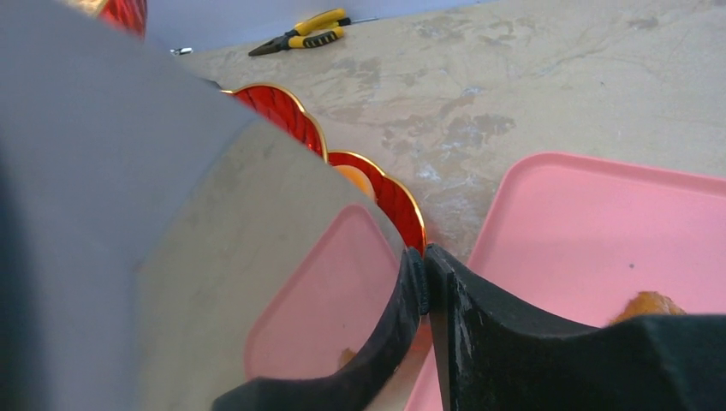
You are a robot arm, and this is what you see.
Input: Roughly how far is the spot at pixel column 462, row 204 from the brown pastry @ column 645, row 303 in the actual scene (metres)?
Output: 0.140
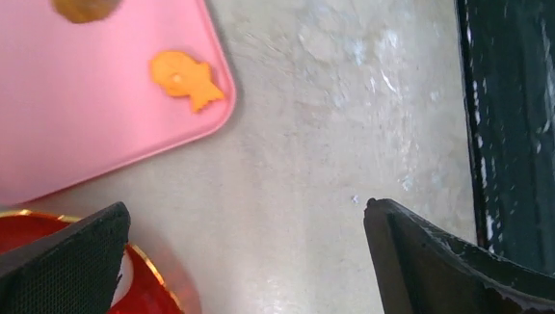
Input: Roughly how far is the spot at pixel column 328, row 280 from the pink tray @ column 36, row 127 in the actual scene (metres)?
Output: 0.268
